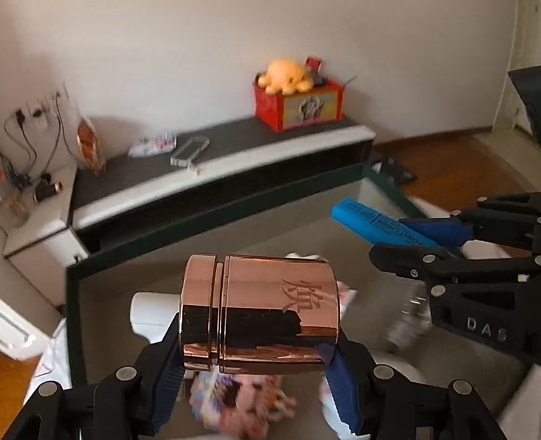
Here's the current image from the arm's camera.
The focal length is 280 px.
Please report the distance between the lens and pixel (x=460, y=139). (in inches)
78.8 inches
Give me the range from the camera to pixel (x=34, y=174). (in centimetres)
83.3 centimetres
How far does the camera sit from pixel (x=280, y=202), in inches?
9.1 inches
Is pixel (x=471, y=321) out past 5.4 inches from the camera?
Nope
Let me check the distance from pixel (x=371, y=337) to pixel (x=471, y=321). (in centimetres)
11.5 centimetres
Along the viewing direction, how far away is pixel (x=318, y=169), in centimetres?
106.8 centimetres
